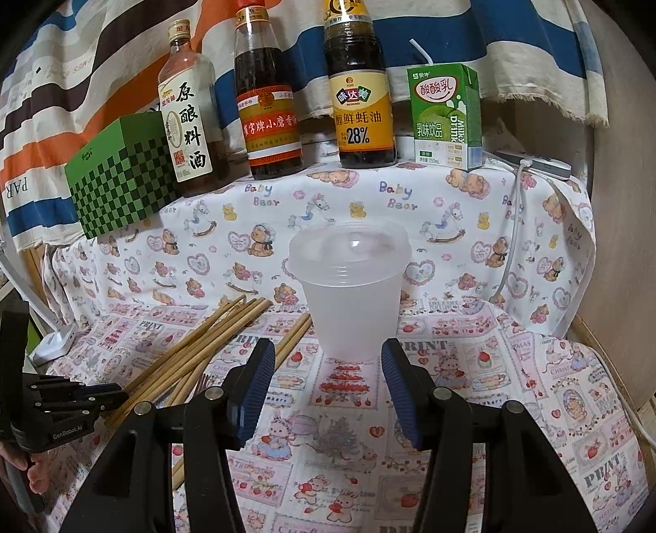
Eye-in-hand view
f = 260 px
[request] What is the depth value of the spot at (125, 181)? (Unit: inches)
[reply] 8.5 inches, roughly.
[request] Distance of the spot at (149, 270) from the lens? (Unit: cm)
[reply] The camera is 30.7 centimetres from the spot at (149, 270).
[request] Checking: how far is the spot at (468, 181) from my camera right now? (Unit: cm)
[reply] Estimated at 20.6 centimetres.
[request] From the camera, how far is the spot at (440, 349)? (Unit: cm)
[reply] Looks like 21.0 centimetres.
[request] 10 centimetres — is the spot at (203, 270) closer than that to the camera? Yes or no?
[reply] no
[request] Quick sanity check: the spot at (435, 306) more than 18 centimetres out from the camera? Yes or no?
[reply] yes
